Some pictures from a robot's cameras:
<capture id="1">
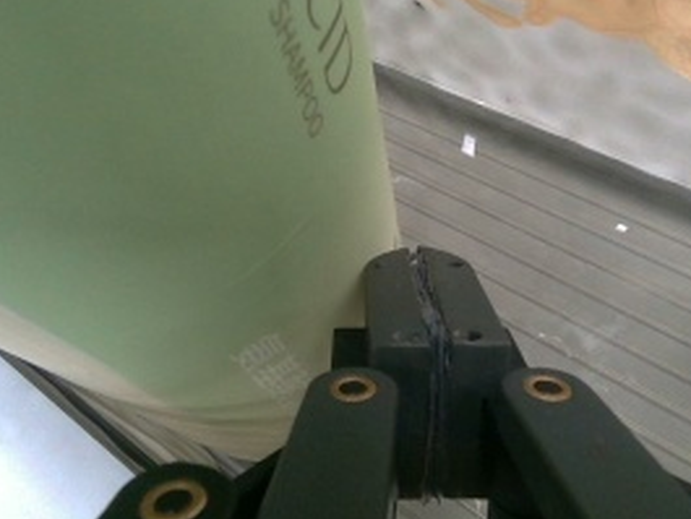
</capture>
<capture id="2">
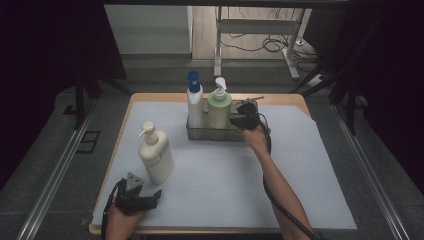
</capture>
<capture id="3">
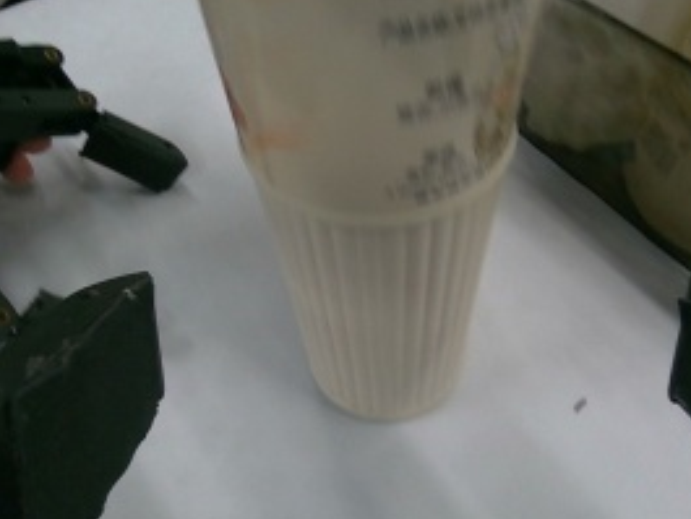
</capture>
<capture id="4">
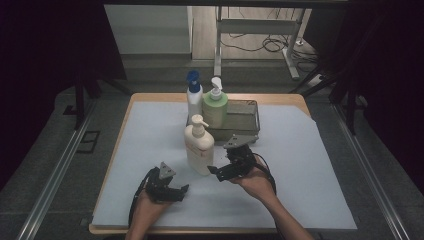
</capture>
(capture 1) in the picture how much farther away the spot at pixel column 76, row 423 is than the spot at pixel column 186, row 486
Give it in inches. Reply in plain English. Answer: My estimate is 4.7 inches.
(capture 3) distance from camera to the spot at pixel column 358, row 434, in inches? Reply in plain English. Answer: It's roughly 7.6 inches from the lens.
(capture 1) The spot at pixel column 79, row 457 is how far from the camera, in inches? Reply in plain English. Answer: 6.8 inches from the camera.
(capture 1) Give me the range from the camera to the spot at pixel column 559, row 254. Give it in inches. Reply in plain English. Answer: About 6.9 inches from the camera.
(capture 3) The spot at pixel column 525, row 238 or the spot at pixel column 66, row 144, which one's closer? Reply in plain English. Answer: It's the spot at pixel column 525, row 238.
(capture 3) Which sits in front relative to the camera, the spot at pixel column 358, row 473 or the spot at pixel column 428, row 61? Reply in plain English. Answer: The spot at pixel column 428, row 61, I think.
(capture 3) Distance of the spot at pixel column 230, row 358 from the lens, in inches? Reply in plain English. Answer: Depth: 8.4 inches.
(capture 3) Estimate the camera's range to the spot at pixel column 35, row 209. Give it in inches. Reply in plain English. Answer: It's about 10.4 inches away.
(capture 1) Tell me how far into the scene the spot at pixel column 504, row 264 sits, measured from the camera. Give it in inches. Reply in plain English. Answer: Roughly 6.9 inches.
